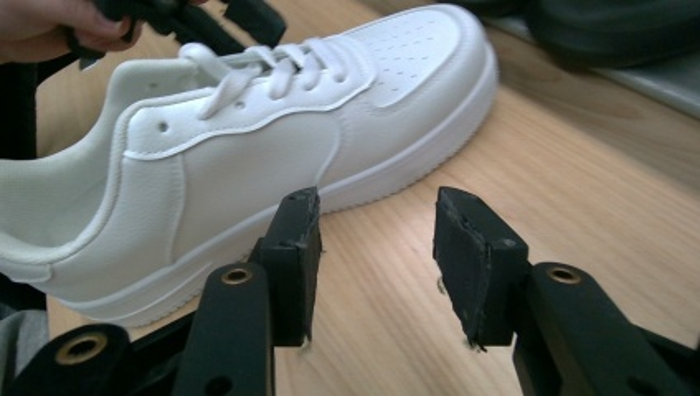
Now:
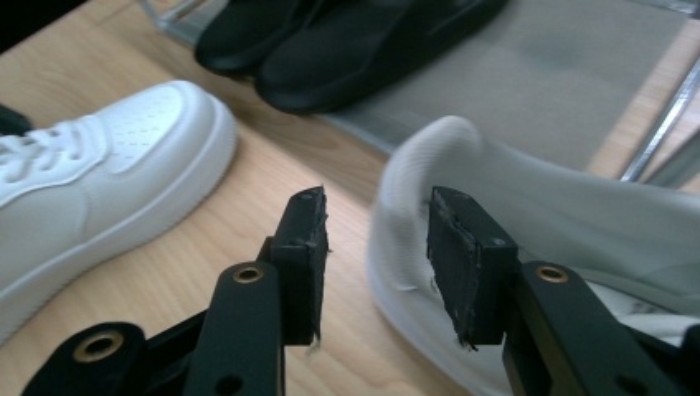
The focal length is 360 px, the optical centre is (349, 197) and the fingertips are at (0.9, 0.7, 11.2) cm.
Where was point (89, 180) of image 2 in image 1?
[350, 111]
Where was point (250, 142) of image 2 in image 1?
[500, 99]
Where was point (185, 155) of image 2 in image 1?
[453, 99]
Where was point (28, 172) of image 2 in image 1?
[291, 89]
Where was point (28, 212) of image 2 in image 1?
[281, 139]
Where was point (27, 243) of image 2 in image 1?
[268, 178]
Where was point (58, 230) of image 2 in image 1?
[302, 167]
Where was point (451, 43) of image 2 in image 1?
out of view
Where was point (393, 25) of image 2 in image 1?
out of view
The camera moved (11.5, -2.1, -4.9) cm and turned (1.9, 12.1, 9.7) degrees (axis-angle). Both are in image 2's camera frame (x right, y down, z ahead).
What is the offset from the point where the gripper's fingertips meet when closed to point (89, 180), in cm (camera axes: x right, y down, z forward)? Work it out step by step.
Match in image 1: (350, 111)
Lens distortion: small
Without the rotation = (350, 111) rotated by (-1.9, -12.1, -9.7) degrees = (260, 129)
Parallax in x = 260 - 89 = 171 px
Pixels from centre = 260 - 349 = -89 px
Depth = (focal length * move right - pixels from centre * move ahead) / parallax = (360 * 11.5 - (-89) * (-4.9)) / 171 = (4140 - 436.1) / 171 = 3703.9 / 171 = 21.7 cm
Right of the camera = (x - centre x) * depth / focal length = (89 - 349) * 21.7 / 360 = -15.7 cm
Down from the camera = (y - centre y) * depth / focal length = (180 - 197) * 21.7 / 360 = -1.0 cm
From the fingertips = (right, down, depth) - fingertips = (-15.7, -1.0, 21.7) - (0.9, 0.7, 11.2) = (-16.6, -1.7, 10.5) cm
If I closed now, would that point be between the fingertips? no
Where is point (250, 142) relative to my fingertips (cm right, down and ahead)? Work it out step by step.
Match in image 1: (500, 99)
Lens distortion: small
Without the rotation = (500, 99) rotated by (-1.9, -12.1, -9.7) degrees = (400, 101)
Parallax in x = 400 - 250 = 150 px
Pixels from centre = 400 - 349 = 51 px
Depth = (focal length * move right - pixels from centre * move ahead) / parallax = (360 * 11.5 - 51 * (-4.9)) / 150 = (4140 - (-249.9)) / 150 = 4389.9 / 150 = 29.3 cm
Right of the camera = (x - centre x) * depth / focal length = (250 - 349) * 29.3 / 360 = -8.1 cm
Down from the camera = (y - centre y) * depth / focal length = (142 - 197) * 29.3 / 360 = -4.5 cm
From the fingertips = (right, down, depth) - fingertips = (-8.1, -4.5, 29.3) - (0.9, 0.7, 11.2) = (-9.0, -5.2, 18.1) cm
If I closed now, would that point be between the fingertips? no
